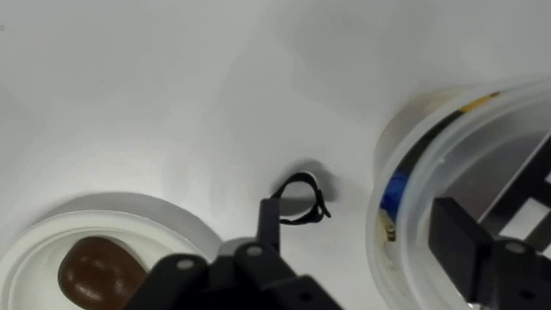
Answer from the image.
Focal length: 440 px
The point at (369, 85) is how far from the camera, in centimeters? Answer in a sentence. I'd say 22.5 cm.
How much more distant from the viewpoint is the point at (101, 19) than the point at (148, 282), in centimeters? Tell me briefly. About 11.4 cm.
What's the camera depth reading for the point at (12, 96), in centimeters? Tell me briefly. Around 23.5 cm.
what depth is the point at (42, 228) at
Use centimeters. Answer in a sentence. I'd estimate 24.4 cm.
